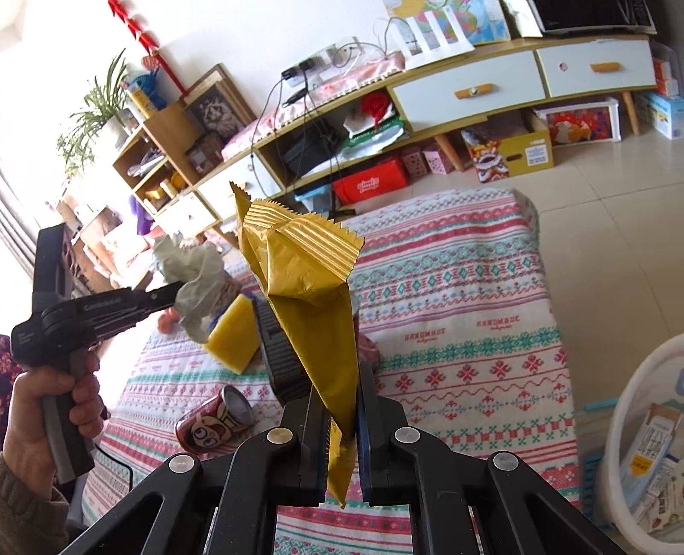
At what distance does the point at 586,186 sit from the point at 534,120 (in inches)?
12.37

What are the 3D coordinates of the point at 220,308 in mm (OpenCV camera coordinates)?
(-207, 41, 492)

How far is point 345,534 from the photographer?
0.589 ft

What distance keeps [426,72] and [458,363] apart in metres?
0.928

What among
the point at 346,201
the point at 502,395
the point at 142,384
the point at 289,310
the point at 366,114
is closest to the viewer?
the point at 289,310

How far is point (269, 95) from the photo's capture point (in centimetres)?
102.8

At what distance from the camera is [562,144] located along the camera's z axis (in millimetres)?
826

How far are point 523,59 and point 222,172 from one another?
3.879 feet

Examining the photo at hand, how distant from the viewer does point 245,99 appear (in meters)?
1.048

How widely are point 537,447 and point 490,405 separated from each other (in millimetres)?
54

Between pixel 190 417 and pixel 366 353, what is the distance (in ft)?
0.689

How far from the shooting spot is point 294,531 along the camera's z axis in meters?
0.197

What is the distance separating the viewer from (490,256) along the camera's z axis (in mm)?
311

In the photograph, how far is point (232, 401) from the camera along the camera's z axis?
0.291m

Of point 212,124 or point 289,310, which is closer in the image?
point 289,310

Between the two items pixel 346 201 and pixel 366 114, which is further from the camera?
pixel 346 201

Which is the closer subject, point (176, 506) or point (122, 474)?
point (176, 506)

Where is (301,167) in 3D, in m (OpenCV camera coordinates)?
(-0.151, -0.439, 1.078)

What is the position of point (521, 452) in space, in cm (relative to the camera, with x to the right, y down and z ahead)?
(13.0, 12.1, 16.6)

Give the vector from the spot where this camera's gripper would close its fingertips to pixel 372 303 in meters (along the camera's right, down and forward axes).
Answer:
(0.035, -0.014, 0.222)

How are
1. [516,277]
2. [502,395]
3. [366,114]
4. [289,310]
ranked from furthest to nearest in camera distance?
[366,114] > [516,277] > [502,395] > [289,310]

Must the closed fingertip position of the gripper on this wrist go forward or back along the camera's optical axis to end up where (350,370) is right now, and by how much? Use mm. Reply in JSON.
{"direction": "back", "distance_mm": 42}

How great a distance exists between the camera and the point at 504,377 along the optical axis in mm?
213

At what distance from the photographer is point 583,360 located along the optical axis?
1.358ft

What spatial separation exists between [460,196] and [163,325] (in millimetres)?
609

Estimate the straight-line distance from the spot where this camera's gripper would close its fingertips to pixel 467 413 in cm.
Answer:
14.2

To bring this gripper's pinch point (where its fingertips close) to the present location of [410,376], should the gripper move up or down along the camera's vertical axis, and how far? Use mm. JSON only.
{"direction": "down", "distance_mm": 46}
